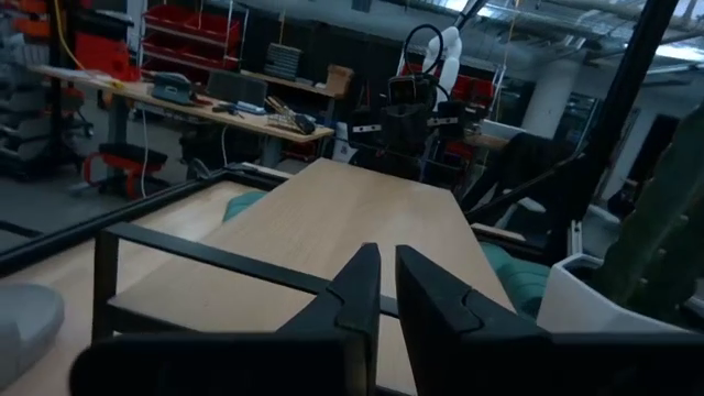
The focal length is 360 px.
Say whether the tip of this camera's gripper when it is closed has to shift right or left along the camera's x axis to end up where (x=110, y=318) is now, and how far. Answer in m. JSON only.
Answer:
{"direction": "left", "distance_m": 0.115}

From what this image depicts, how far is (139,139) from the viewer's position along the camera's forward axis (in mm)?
2788

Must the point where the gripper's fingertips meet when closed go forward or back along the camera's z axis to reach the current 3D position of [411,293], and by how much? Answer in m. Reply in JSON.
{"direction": "back", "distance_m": 0.026}

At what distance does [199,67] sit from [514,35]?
12.665 ft

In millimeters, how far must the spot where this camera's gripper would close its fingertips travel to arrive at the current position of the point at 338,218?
199

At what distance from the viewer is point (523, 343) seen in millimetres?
40

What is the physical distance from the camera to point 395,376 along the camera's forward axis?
0.498 feet

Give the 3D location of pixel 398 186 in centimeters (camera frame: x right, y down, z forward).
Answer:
(5.9, -1.9, 47.3)

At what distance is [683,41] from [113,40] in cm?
519.8

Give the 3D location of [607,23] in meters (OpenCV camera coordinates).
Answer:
(2.856, -1.998, 3.959)

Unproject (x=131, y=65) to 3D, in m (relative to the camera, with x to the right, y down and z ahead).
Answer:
(-1.595, -0.972, 2.522)

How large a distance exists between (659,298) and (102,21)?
127.79 inches

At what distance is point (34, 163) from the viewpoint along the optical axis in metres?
2.44

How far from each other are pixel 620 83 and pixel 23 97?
3.14 metres

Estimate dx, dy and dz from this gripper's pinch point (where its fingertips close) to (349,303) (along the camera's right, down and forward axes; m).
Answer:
(-0.011, 0.000, -0.042)

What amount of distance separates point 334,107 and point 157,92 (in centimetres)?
292.1

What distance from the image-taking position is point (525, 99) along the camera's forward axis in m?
4.26

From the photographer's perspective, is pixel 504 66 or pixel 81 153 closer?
pixel 81 153

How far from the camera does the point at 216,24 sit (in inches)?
173.52

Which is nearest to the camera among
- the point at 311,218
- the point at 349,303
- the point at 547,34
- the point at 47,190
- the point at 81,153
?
the point at 349,303

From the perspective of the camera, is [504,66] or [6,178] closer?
[6,178]

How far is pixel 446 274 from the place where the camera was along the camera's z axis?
0.267ft

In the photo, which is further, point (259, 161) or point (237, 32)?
point (237, 32)

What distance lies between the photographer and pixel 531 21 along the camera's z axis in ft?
13.47

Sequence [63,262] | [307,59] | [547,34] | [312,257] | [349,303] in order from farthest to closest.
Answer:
[307,59] > [547,34] > [63,262] > [312,257] > [349,303]

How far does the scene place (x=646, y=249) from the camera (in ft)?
1.06

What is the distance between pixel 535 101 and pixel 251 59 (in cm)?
368.8
